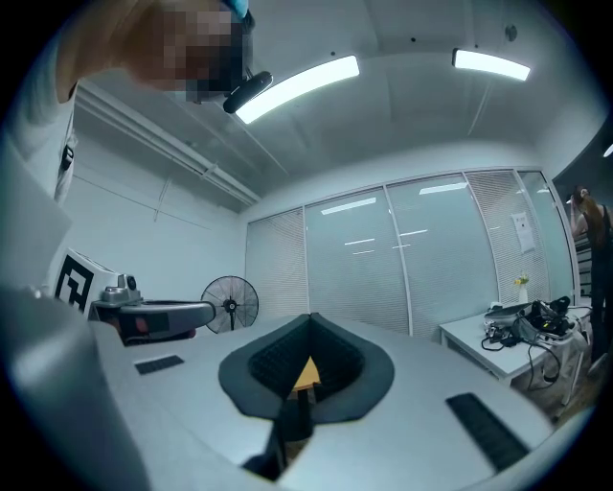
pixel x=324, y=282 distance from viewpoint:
1.613 m
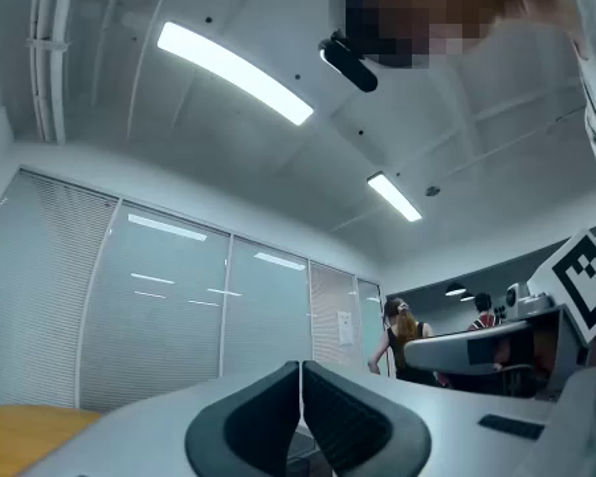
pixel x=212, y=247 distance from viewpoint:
1.804 m
